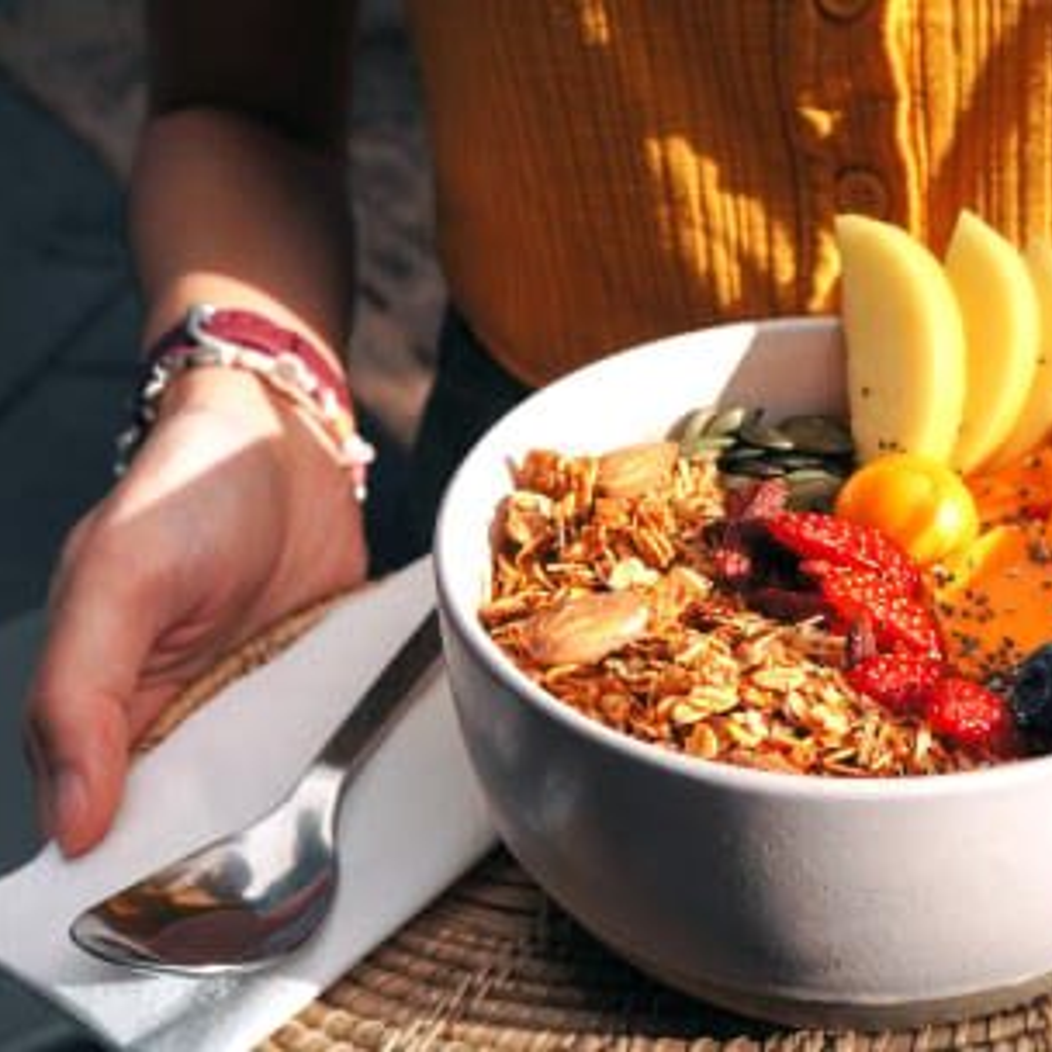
The metal spoon appears at a camera distance of 473 millimeters.
By my estimate, the beaded bracelet @ (257,361) is 618 millimeters from the camera.
Looking at the spot at (773,859) and the apple slice @ (991,337), the camera sits closer to the spot at (773,859).
Measured from the camera, the spot at (960,60) is 566 millimeters away.
In this image, the depth of the spot at (503,43) is roughly 592 millimeters.
